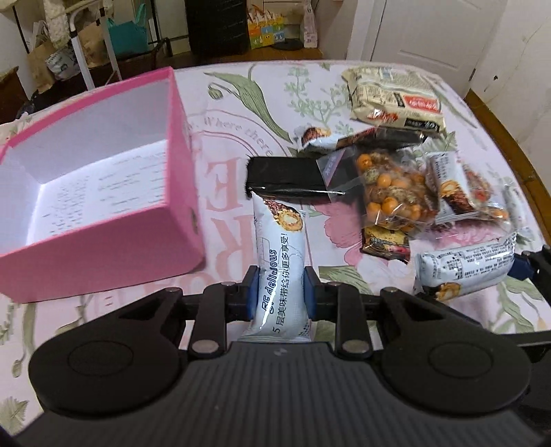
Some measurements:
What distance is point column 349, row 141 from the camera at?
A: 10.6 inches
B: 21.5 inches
A
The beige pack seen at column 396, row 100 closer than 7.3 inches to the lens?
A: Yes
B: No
B
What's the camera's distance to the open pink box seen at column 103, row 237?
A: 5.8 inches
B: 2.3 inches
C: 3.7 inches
A
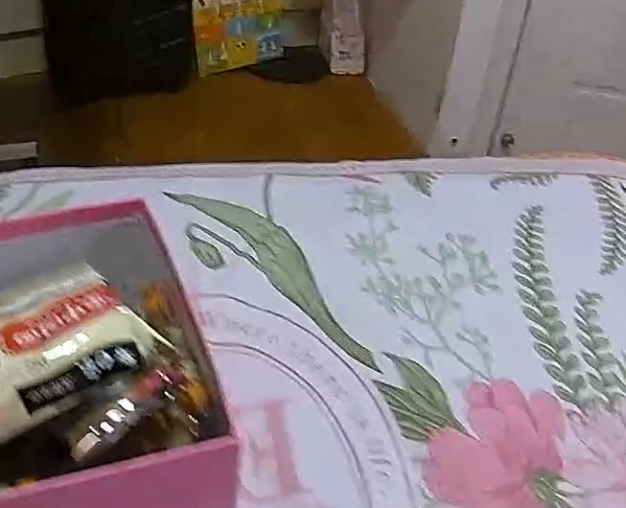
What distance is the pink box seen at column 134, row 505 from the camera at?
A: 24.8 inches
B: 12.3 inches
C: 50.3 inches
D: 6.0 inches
B
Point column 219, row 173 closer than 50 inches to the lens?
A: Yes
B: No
A
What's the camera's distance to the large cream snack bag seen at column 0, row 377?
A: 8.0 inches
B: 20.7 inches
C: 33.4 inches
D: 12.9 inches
D
